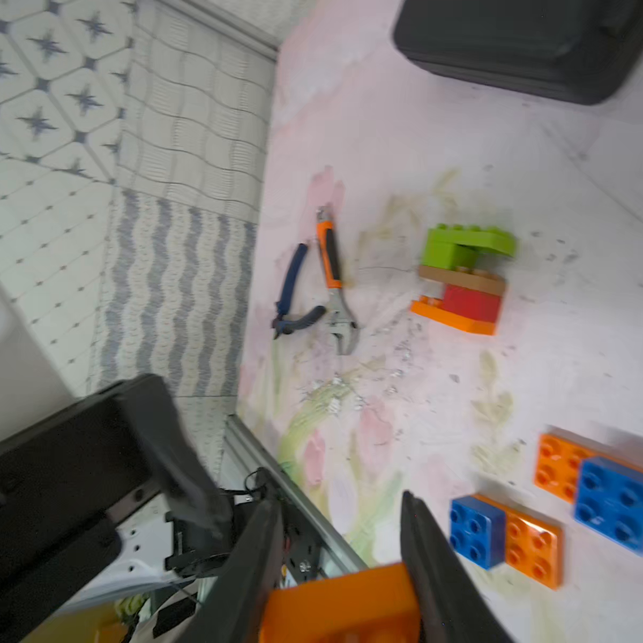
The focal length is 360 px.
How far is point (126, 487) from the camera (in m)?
0.182
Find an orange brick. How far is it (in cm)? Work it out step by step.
Location: (532, 534)
Edges: (506, 561), (531, 514)
Apparent span = sqrt((531 - 506)^2 + (561 - 514)^2) = 53 px
Real span ≈ 3.4 cm
Depth = focal length * real span / apparent span = 360 * 3.4 / 53 = 23.1 cm
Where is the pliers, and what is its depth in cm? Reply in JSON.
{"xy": [343, 327], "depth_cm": 42.2}
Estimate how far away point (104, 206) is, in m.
0.621
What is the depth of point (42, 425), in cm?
16.1
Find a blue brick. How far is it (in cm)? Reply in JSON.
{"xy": [618, 505], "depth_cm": 17.9}
